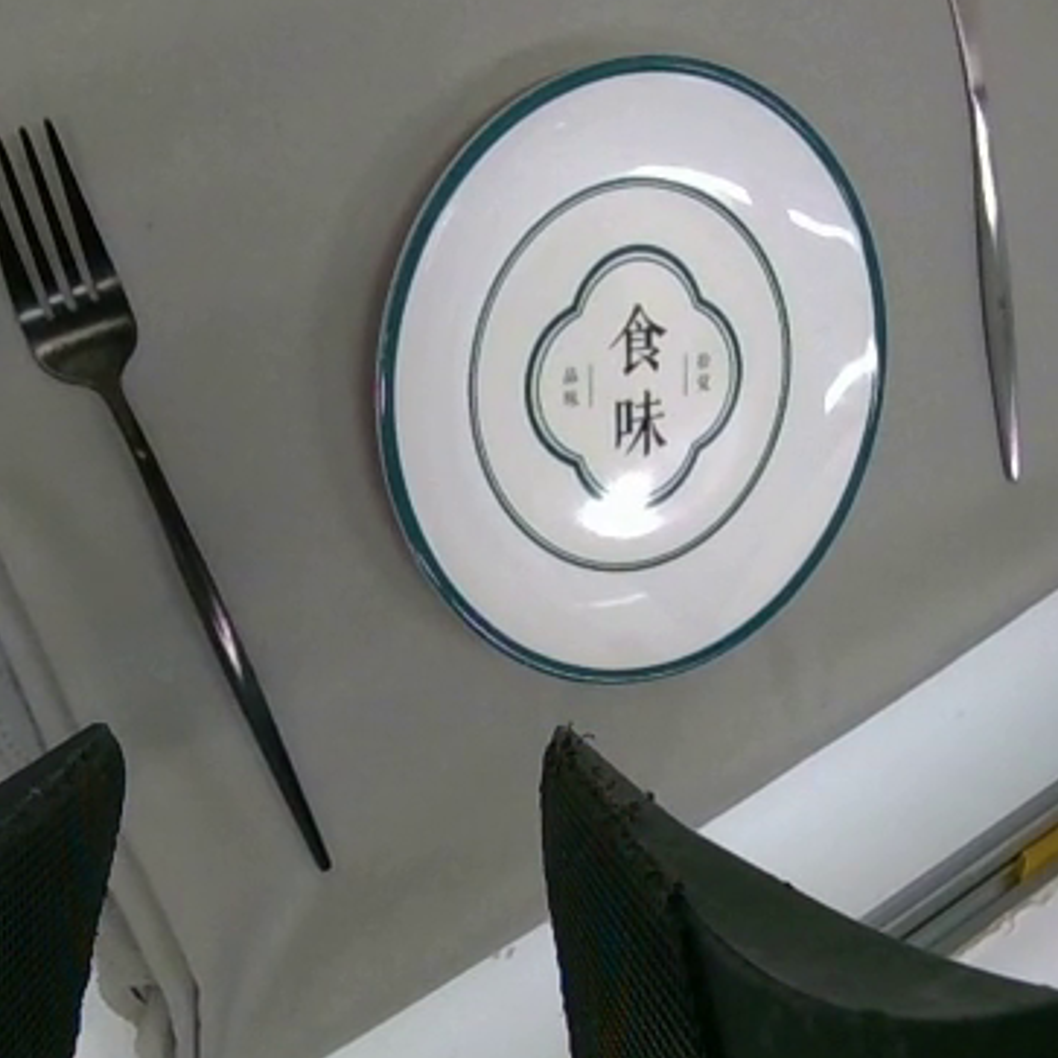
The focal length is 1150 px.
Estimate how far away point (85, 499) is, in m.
0.289
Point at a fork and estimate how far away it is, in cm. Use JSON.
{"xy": [74, 316], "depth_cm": 27.8}
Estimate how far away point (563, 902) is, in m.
0.127
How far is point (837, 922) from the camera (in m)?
0.085
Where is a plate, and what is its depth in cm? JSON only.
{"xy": [633, 357], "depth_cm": 34.7}
